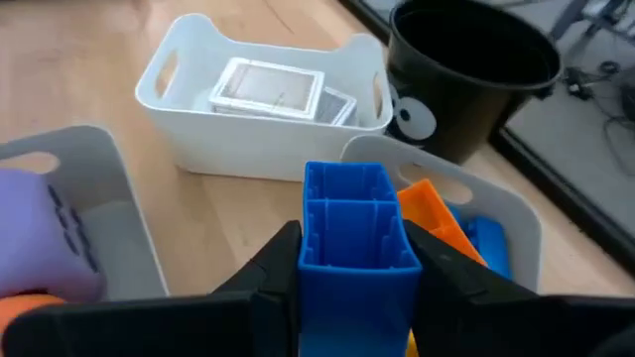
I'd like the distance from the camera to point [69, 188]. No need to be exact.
23 cm.
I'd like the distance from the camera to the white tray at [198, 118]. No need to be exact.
23 cm.
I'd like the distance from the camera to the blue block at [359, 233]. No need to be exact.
10 cm.
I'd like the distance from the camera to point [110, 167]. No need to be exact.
23 cm.
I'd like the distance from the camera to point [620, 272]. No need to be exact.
28 cm.
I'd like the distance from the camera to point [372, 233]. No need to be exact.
10 cm.
